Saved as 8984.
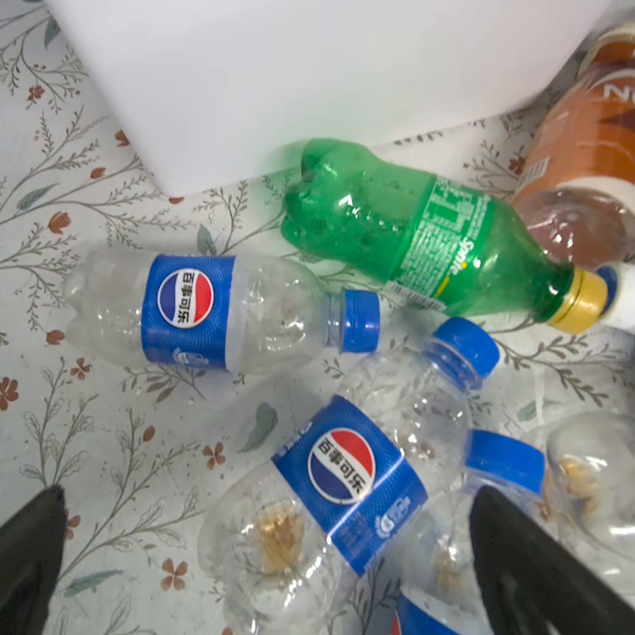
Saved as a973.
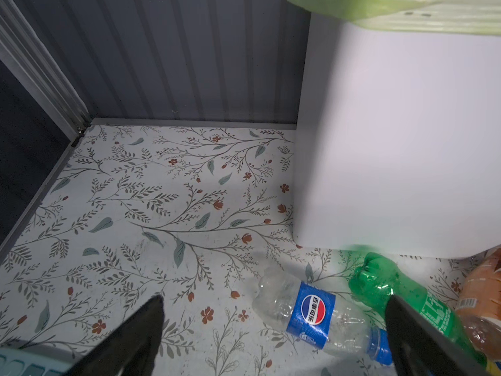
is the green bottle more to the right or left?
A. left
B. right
B.
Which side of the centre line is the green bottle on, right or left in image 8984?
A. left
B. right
B.
